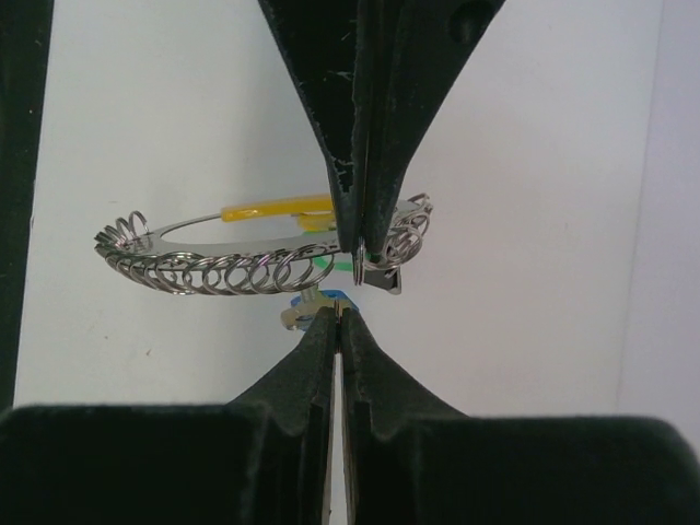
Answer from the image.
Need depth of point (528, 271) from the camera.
20.5 in.

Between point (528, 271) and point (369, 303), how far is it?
8.7 in.

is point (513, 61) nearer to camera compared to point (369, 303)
No.

